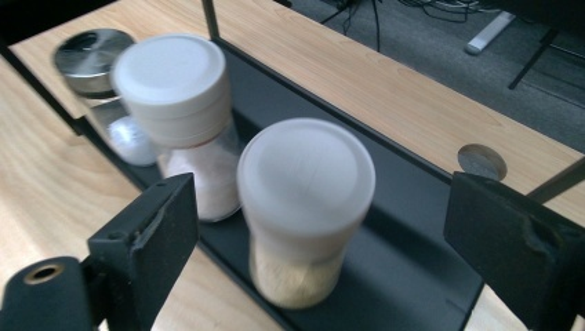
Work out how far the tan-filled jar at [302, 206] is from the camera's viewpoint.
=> ~11.2 cm
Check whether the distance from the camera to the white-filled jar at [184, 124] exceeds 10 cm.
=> yes
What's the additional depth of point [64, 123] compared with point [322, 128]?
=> ~18.2 cm
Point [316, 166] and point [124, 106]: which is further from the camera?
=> point [124, 106]
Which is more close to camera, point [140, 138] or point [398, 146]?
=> point [140, 138]
